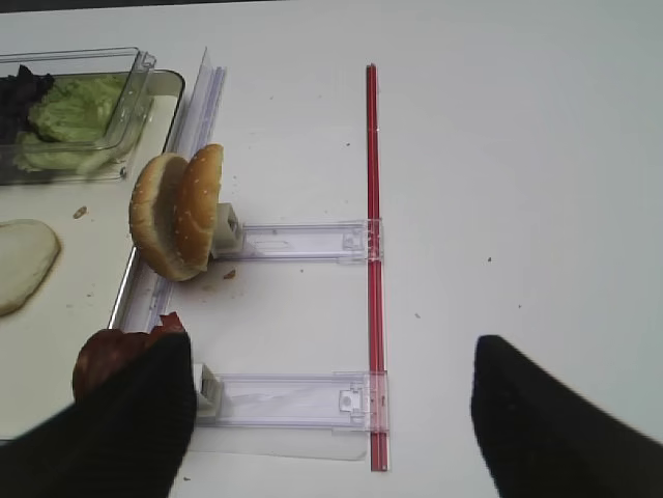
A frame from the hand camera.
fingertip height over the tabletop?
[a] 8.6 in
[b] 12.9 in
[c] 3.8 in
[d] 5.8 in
[a]
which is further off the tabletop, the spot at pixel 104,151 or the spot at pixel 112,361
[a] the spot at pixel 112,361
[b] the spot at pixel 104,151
[a]
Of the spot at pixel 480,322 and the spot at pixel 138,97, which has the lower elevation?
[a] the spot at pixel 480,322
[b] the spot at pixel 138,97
[a]
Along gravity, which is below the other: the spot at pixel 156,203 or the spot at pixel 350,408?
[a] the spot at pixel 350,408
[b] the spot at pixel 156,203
[a]
